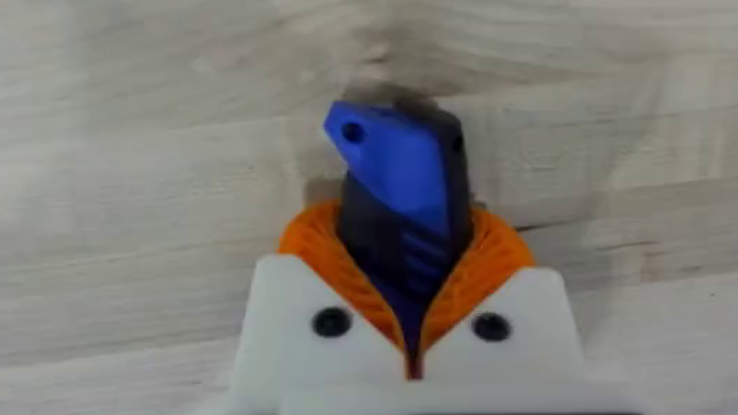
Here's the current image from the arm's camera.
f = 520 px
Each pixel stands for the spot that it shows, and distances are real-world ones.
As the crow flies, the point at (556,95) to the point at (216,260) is 14.4 centimetres.
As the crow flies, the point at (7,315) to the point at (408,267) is 16.1 centimetres.
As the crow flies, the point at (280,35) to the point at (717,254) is 20.1 centimetres.
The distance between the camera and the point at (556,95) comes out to 18.6 centimetres.
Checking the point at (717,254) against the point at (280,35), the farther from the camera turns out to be the point at (717,254).
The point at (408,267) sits 17.4 centimetres from the camera.
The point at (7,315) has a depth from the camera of 21.2 centimetres.
